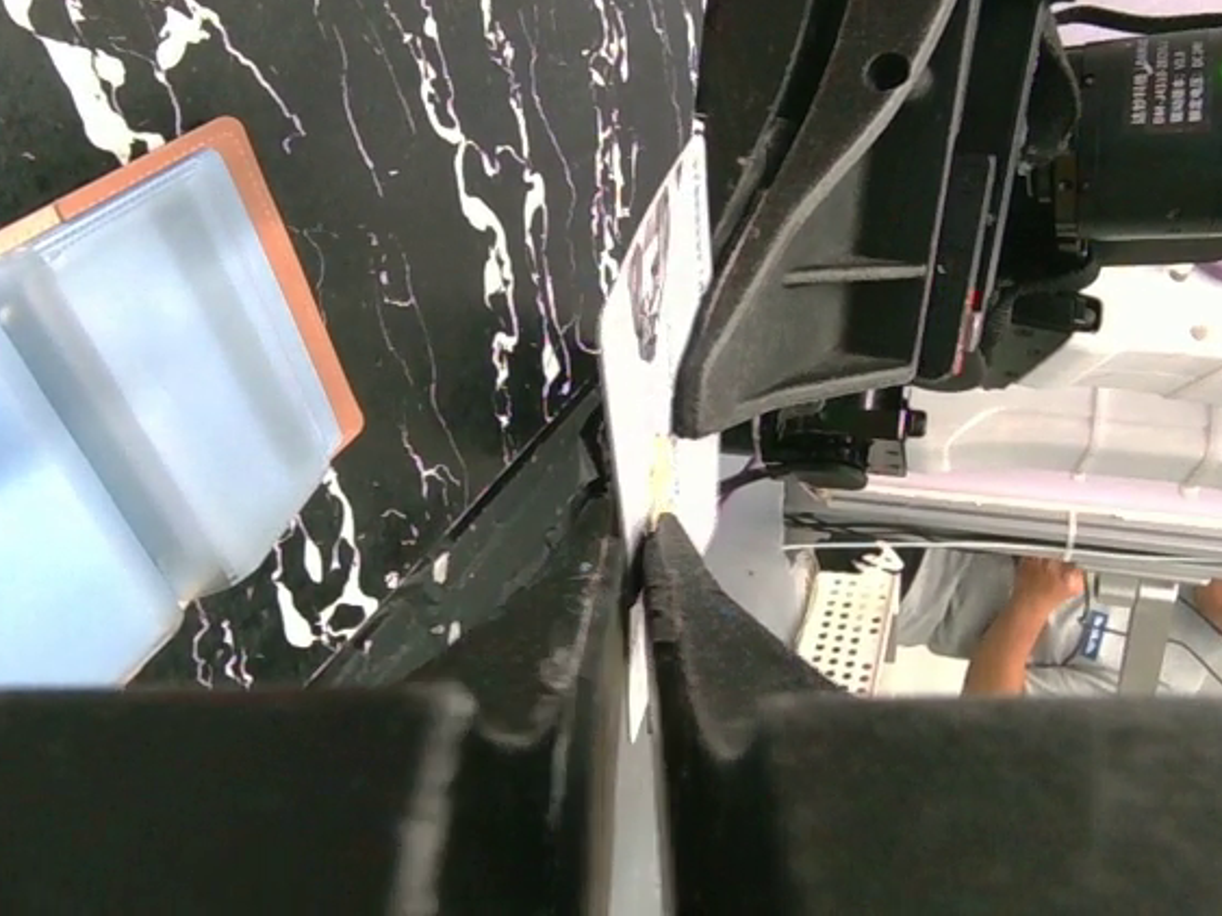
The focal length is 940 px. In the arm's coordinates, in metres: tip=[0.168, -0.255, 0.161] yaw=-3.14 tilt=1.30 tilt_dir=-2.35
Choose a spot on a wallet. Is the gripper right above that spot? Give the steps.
Wallet: at (44, 437)
Where the gripper would land: (32, 456)
Offset right in the picture ≈ 0.003 m
Offset up in the picture ≈ 0.003 m
Picture right, in the arm's axes = (cos(yaw), sin(yaw)) = (cos(-3.14), sin(-3.14)) = (-1.000, -0.002)
Picture up, in the arm's axes = (-sin(yaw), cos(yaw)) = (0.002, -1.000)
Move = offset right × picture right + offset up × picture up = 0.003 × (-1.000, -0.002) + 0.003 × (0.002, -1.000) = (-0.003, -0.003) m
New position = tip + move = (0.168, -0.255) + (-0.003, -0.003) = (0.165, -0.258) m
Distance to move = √((-0.003)² + (-0.003)²) = 0.004 m
Lined up (within 0.02 m)? 0.004 < 0.02, so yes
